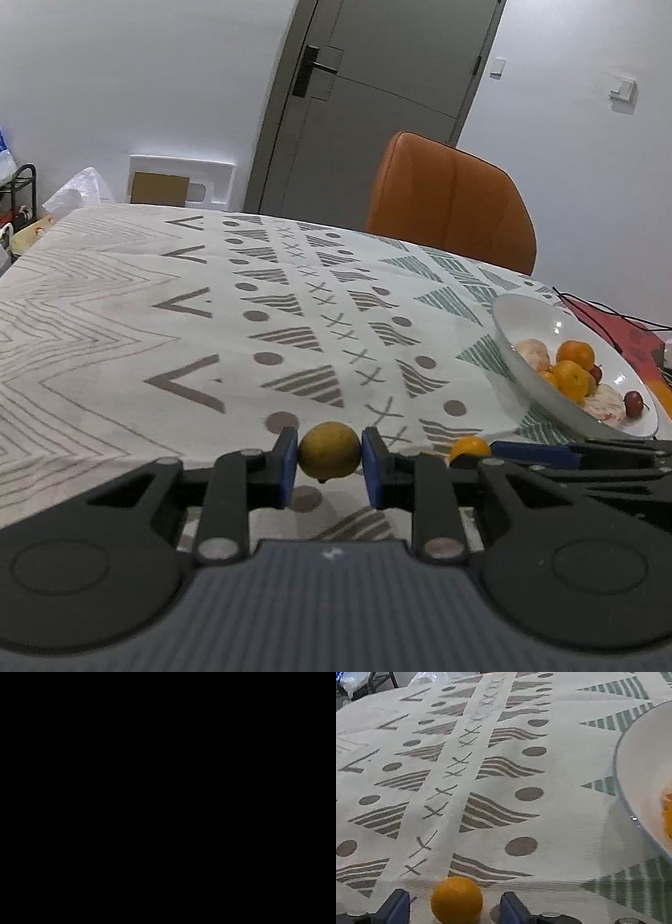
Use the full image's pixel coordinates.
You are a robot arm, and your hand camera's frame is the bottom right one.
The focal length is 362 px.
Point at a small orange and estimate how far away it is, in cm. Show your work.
Location: (456, 902)
Edges: (431, 896), (482, 909)
Span in pixels = sqrt((482 - 431)^2 + (909 - 896)^2) = 53 px
True span: about 2.5 cm
Distance = focal length * true span / span in pixels = 362 * 2.5 / 53 = 17.1 cm
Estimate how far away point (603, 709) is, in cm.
30.3
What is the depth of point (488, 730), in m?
0.311
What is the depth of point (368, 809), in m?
0.269
